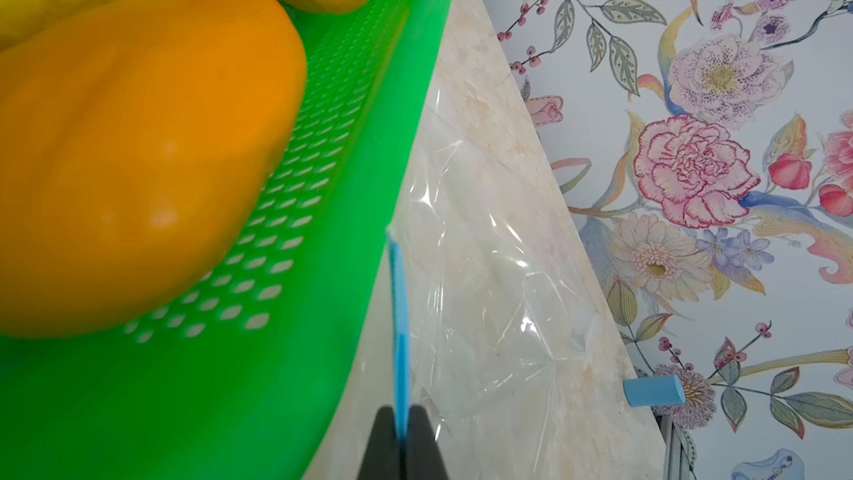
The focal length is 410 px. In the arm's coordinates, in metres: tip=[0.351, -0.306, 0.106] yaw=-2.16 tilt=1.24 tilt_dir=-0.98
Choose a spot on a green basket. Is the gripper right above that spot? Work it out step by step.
Green basket: pixel (380, 163)
Going straight down, the gripper lands at: (213, 453)
Offset right in the image ≈ -0.019 m (as if seen from straight overhead; perspective puts the point's pixel right of the landing spot)
Offset up in the image ≈ 0.058 m
Image right, in the arm's axes = (cos(yaw), sin(yaw)) = (cos(-2.16), sin(-2.16)) = (-0.556, -0.831)
Image up, in the arm's axes = (-sin(yaw), cos(yaw)) = (0.831, -0.556)
Move = offset right × image right + offset up × image up = -0.019 × (-0.556, -0.831) + 0.058 × (0.831, -0.556) = (0.059, -0.016) m
Target = tip + move = (0.351, -0.306) + (0.059, -0.016) = (0.410, -0.322) m
Distance to move = √(0.059² + (-0.016)²) = 0.061 m
Lined up (within 0.02 m)? 0.061 ≥ 0.02, so no
